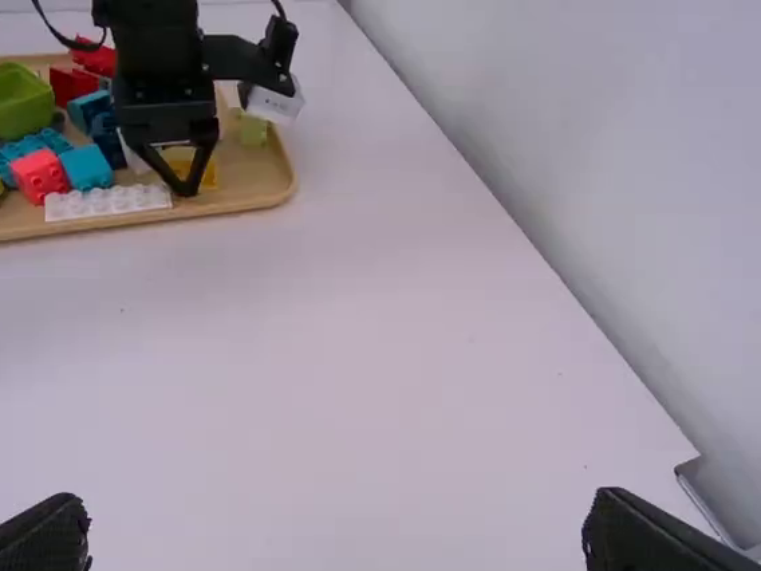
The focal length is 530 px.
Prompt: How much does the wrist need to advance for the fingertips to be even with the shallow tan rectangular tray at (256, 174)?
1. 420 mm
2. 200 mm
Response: 1

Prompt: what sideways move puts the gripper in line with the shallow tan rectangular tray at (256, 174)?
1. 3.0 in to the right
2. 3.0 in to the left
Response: 2

